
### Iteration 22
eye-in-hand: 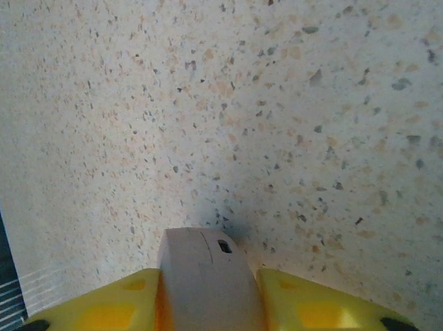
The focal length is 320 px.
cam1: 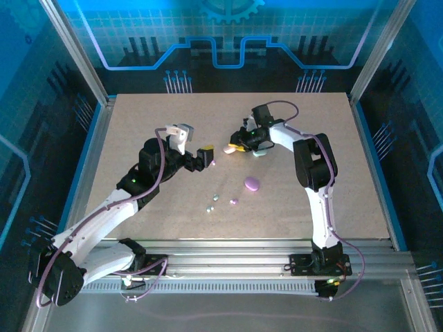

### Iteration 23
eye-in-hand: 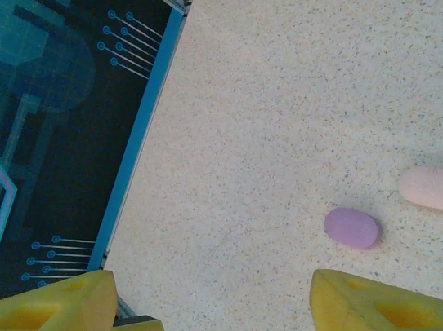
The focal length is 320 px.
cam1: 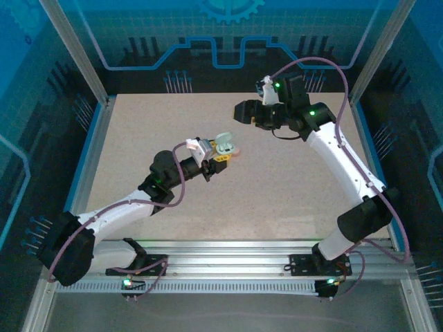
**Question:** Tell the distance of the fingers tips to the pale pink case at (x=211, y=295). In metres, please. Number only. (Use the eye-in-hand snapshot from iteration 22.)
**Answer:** 0.015

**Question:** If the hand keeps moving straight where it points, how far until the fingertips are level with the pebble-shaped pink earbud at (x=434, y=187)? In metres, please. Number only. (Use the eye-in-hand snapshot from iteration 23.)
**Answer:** 0.202

